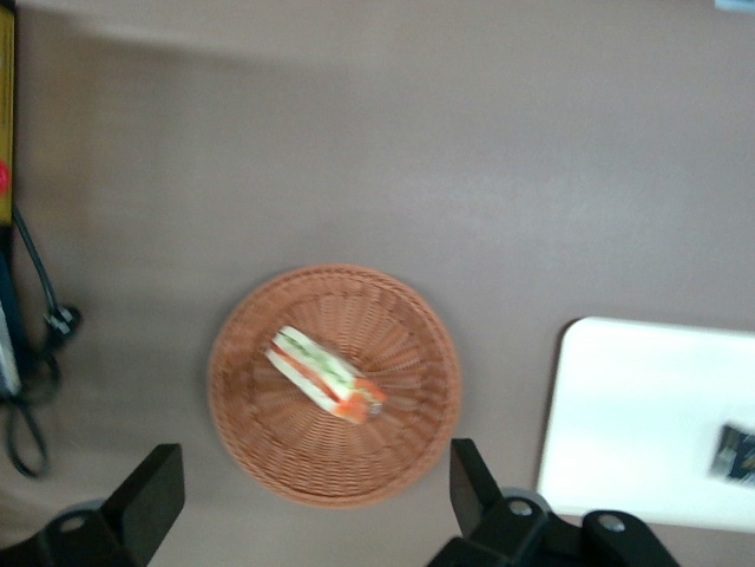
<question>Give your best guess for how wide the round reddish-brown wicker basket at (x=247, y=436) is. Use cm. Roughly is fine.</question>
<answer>That'd be about 29 centimetres.</answer>
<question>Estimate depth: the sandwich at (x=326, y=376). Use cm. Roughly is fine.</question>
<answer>Looks like 48 centimetres.</answer>
